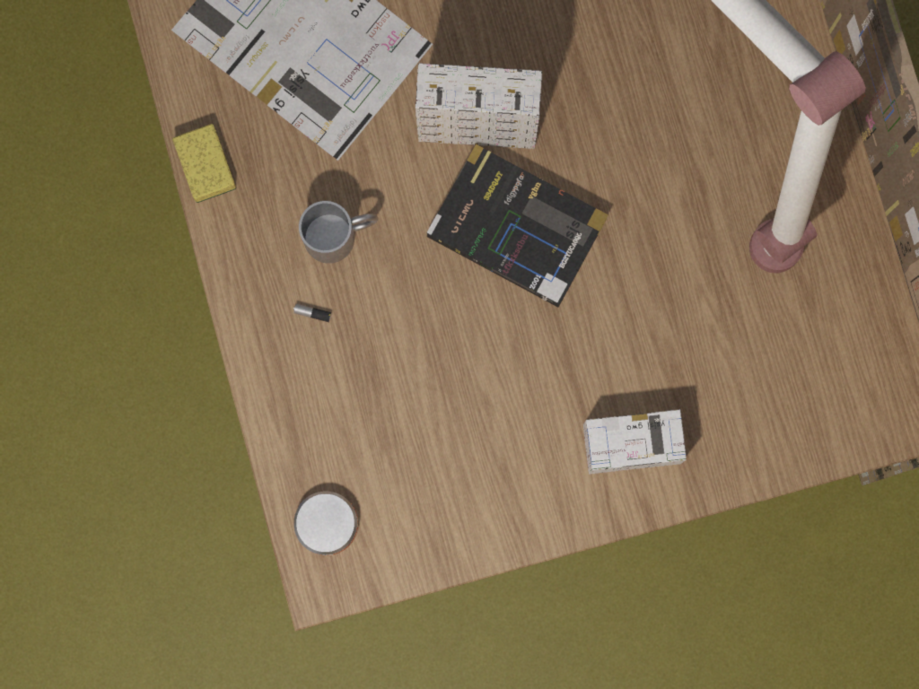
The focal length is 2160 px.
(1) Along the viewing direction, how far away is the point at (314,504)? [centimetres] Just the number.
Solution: 289
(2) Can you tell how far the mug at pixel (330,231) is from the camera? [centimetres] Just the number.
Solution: 297
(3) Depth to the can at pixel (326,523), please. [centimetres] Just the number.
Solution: 288
